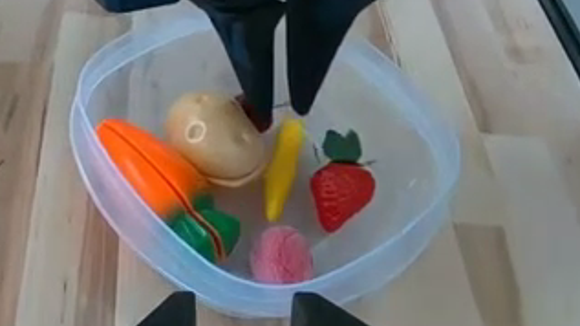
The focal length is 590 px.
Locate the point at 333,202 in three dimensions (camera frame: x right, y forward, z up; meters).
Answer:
(0.021, 0.303, -0.020)

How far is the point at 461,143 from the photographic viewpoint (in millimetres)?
385

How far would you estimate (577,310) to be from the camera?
329 mm

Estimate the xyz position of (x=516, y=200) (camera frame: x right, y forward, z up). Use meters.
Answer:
(0.130, 0.368, -0.023)

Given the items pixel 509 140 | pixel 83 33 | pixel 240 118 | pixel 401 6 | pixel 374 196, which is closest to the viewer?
pixel 240 118

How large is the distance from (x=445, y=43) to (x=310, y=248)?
8.48 inches

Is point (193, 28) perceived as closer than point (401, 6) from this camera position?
Yes

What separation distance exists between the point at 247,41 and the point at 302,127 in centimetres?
10.7

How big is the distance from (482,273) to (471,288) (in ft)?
0.041

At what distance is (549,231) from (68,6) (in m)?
0.324

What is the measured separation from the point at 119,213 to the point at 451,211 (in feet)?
0.613

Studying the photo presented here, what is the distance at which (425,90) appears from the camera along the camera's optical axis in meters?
0.410

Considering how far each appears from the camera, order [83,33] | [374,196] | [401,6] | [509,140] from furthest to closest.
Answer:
[401,6] → [509,140] → [83,33] → [374,196]

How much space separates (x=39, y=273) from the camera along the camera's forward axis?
0.863ft

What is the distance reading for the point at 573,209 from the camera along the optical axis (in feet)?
1.226

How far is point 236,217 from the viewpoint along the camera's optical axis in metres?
0.306

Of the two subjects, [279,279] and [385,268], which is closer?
[279,279]

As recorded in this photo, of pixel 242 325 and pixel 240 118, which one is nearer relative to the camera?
pixel 242 325

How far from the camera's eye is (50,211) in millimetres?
285

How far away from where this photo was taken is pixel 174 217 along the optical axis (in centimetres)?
26.7

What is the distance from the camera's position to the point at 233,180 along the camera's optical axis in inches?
11.41

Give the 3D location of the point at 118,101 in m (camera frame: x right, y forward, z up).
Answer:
(-0.099, 0.335, 0.035)

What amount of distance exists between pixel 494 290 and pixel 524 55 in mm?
205
